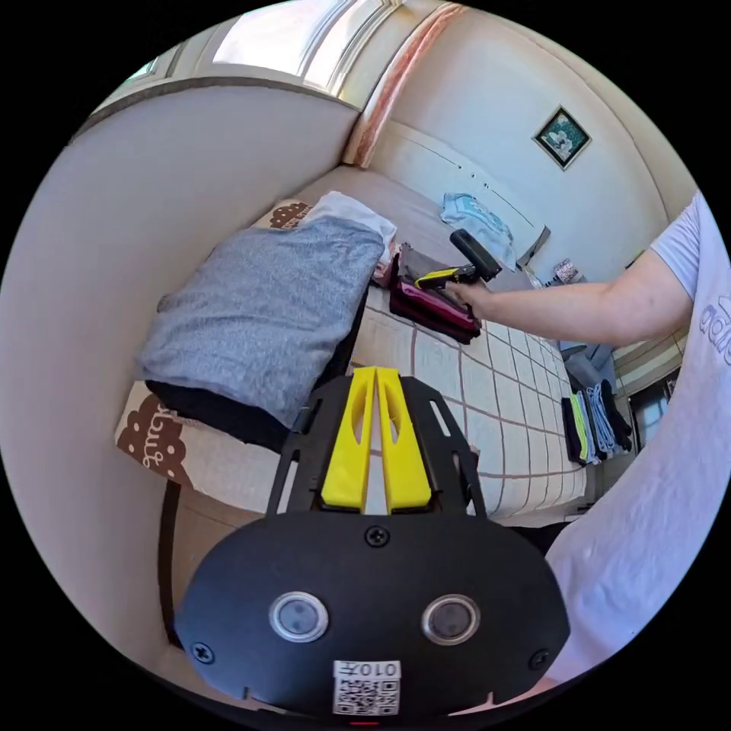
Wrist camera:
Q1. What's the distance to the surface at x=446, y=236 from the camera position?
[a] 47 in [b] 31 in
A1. a

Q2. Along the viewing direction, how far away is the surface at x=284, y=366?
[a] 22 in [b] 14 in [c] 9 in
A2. c

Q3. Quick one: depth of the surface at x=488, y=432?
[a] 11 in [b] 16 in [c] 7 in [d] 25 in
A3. d

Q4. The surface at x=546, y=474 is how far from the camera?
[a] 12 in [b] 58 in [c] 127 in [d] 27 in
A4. d

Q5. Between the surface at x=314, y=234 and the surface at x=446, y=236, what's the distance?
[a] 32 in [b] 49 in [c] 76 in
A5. b

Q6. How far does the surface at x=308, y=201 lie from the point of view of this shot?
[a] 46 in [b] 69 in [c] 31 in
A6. c

